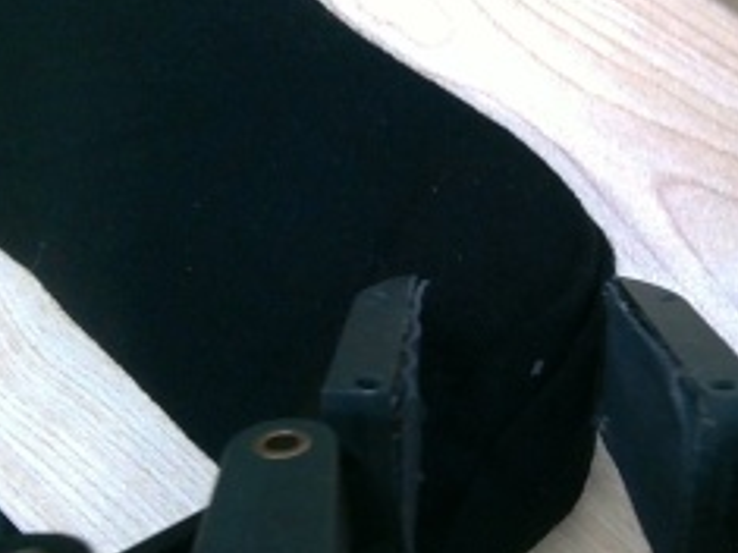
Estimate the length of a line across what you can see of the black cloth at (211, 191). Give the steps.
True size: about 7.7 cm
Edge pixels: (92, 333), (347, 30)
Size in the image = sqrt((347 - 92)^2 + (333 - 30)^2) = 396 px
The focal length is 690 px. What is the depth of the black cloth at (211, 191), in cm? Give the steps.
Depth = focal length * true size / size in the image = 690 * 7.7 / 396 = 13.4 cm
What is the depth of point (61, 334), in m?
0.139
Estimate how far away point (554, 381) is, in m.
0.102
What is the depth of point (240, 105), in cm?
13.0
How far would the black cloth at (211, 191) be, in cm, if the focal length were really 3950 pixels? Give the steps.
Depth = focal length * true size / size in the image = 3950 * 7.7 / 396 = 76.8 cm
